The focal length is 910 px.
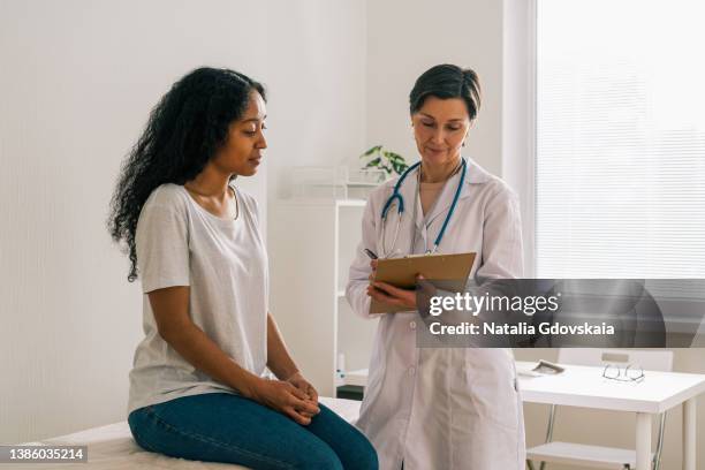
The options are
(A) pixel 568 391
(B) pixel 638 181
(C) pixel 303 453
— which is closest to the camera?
(C) pixel 303 453

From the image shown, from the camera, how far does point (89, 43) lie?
2.47 meters

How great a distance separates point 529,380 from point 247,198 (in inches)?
51.8

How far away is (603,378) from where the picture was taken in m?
3.06

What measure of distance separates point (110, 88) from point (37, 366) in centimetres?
79

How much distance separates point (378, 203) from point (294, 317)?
4.67 ft

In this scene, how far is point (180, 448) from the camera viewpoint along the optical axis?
6.11ft

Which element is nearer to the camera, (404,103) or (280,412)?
(280,412)

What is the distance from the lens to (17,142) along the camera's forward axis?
7.38 ft

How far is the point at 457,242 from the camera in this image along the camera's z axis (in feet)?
6.64

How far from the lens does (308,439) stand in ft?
6.01

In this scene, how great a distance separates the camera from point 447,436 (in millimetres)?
1987

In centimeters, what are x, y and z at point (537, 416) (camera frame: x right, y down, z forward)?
(78, 76, 380)

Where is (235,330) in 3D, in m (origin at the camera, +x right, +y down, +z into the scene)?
(-0.25, 0.21, 1.97)

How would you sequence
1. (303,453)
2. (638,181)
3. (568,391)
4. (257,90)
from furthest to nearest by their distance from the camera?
1. (638,181)
2. (568,391)
3. (257,90)
4. (303,453)

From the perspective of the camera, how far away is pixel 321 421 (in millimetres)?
1998

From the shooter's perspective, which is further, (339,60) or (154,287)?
(339,60)

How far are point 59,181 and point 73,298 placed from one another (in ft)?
1.03

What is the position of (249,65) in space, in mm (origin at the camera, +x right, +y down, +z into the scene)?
(-362, -597, 3184)

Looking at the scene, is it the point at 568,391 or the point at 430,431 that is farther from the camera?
the point at 568,391

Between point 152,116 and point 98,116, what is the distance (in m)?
0.47

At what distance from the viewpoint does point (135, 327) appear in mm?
2623

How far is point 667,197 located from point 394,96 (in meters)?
1.25
